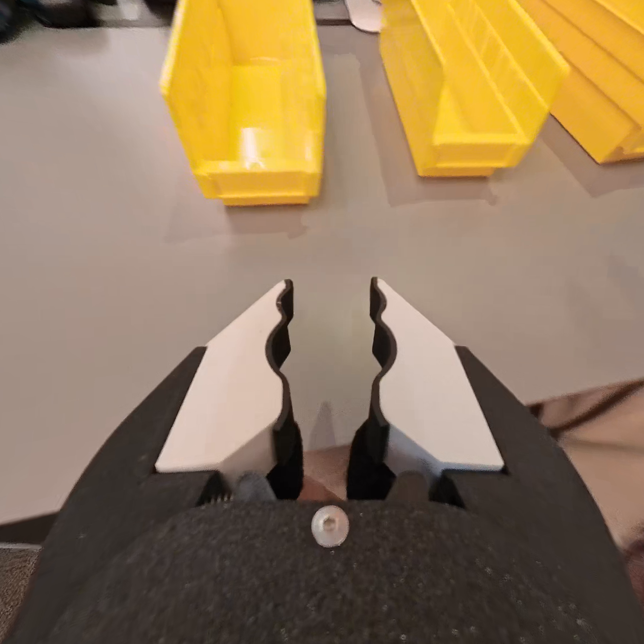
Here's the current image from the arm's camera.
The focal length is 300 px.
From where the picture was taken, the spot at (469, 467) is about 6.2 cm away.
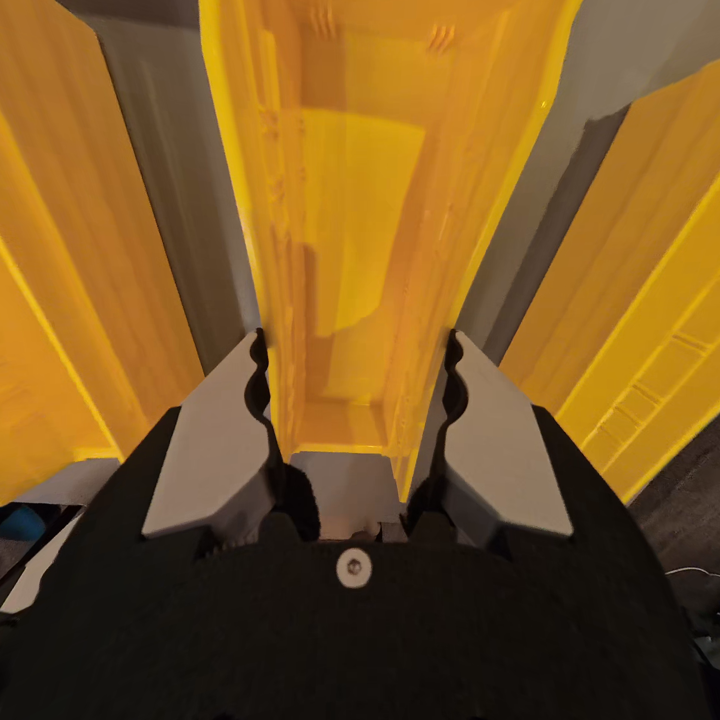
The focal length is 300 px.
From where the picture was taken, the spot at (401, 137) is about 18.9 cm away.
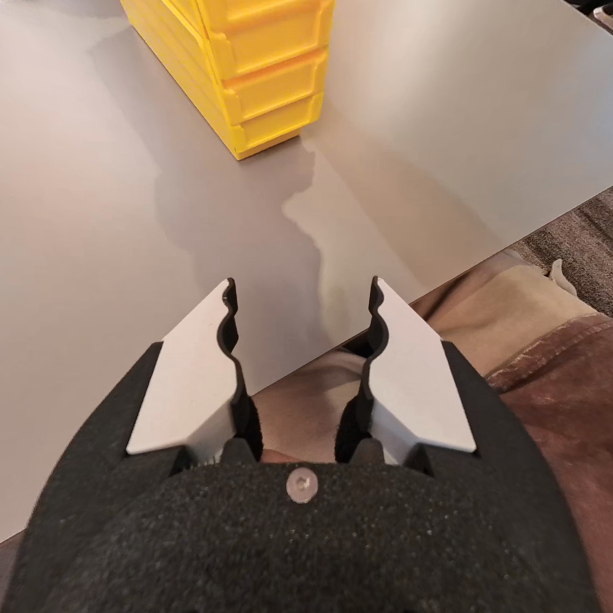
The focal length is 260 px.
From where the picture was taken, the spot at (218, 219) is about 24.3 cm away.
